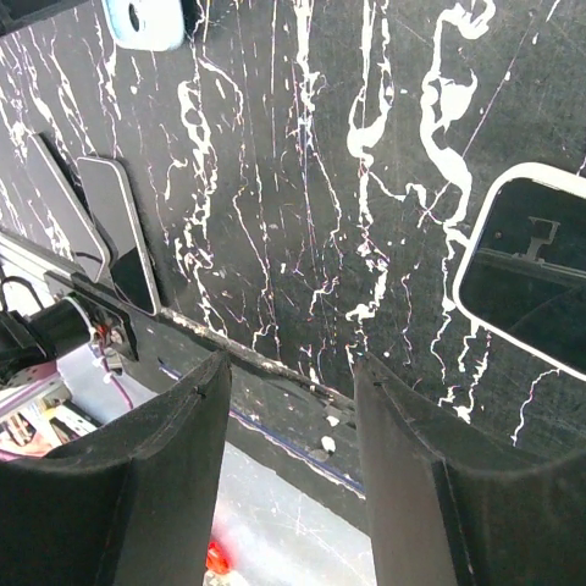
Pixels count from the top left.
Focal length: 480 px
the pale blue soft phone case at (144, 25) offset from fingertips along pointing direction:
22.9 cm.
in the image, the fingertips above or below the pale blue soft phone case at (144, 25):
Below.
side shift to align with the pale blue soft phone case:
Left 9.1 cm.
